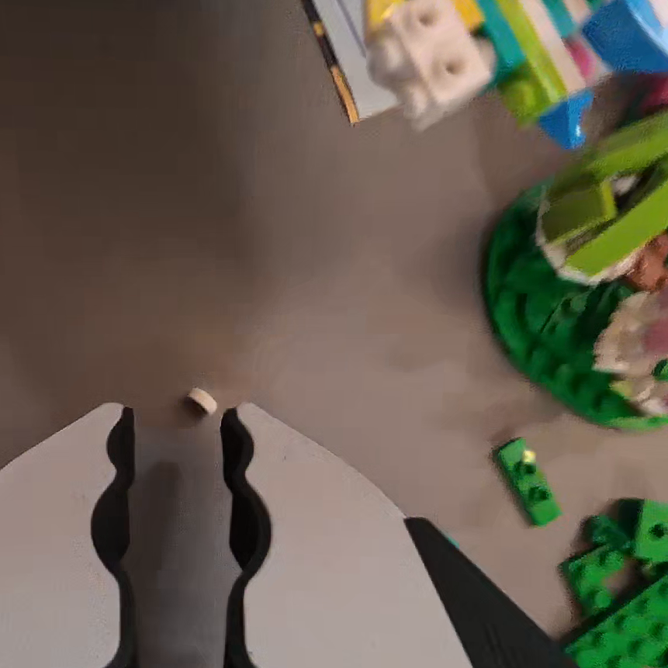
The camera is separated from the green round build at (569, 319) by 19.4 centimeters.
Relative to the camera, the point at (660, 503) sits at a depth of 19.1 centimeters.
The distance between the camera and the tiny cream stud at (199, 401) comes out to 15.5 centimeters.
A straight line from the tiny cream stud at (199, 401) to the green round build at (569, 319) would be 10.4 centimeters long.
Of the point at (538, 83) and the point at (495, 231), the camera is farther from the point at (495, 231).
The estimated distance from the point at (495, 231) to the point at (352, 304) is 4.5 centimeters.
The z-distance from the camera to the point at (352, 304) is 18.0 centimeters.
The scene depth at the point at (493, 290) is 19.2 centimeters.
